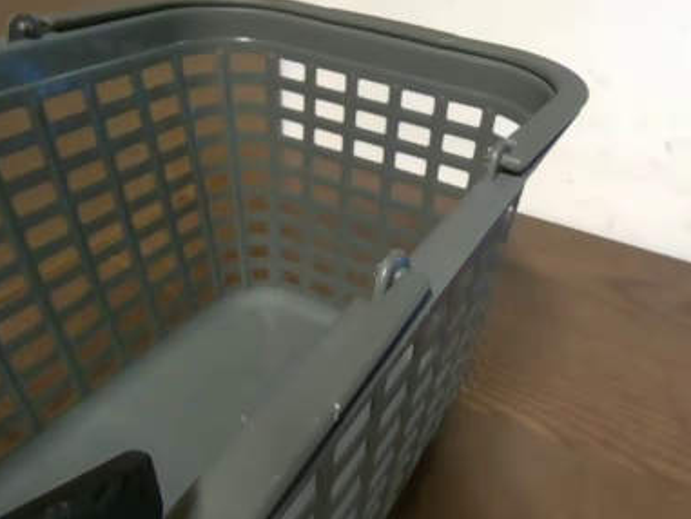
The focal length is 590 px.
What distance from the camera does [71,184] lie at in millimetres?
406

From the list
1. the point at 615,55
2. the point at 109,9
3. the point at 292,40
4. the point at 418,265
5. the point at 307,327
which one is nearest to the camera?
the point at 418,265

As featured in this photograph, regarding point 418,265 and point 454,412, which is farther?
point 454,412

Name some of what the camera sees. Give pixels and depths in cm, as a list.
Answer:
- basket [122, 225]: 44.4 cm

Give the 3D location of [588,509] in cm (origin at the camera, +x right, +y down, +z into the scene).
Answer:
(17.5, 18.1, 39.9)

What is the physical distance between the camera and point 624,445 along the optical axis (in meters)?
0.442

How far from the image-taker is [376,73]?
42.4 cm

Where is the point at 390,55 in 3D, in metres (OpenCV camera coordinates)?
(0.033, -0.142, 0.414)

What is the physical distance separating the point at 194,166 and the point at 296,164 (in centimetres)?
7.9

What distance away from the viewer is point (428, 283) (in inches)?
6.31

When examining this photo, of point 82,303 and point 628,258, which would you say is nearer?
point 82,303

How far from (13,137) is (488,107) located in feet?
0.929

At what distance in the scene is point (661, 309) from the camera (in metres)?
0.583

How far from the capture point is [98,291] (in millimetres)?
437

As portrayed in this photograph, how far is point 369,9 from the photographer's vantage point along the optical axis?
2.392ft

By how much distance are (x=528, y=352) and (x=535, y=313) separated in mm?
62

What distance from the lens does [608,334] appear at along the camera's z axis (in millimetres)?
551

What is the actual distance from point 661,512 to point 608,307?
0.785 ft
